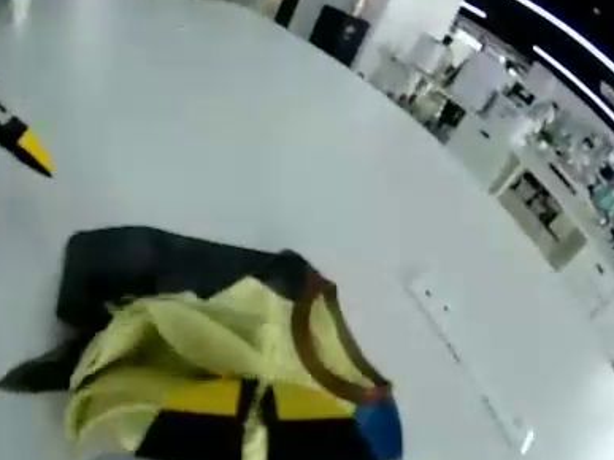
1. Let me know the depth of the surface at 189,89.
53.6 cm
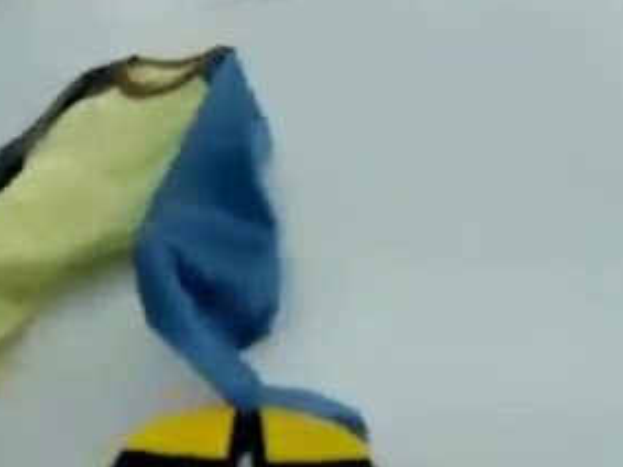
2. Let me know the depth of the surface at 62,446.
23.8 cm
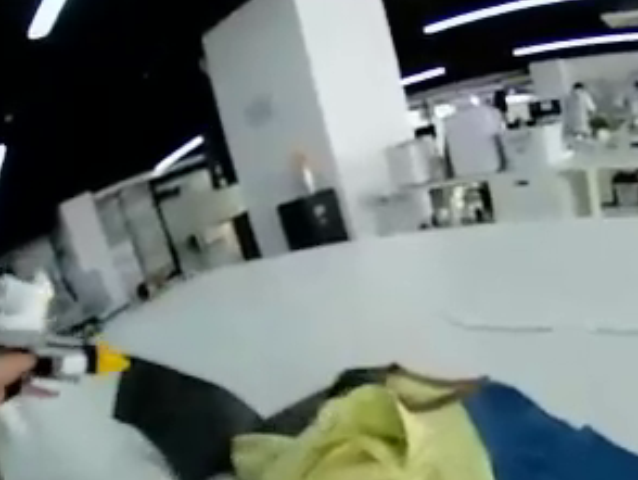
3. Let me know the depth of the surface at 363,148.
319.9 cm
